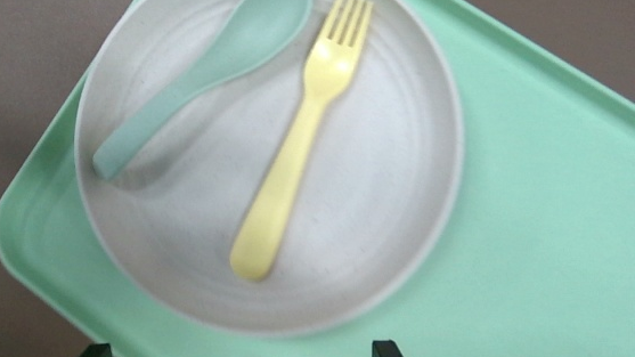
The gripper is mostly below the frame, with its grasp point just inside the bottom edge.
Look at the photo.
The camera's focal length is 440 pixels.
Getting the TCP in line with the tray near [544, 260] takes 15.5 centimeters to the right and 1.6 centimeters up.
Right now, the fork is 11.4 centimeters from the gripper tips.
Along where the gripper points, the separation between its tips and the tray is 6.9 centimeters.
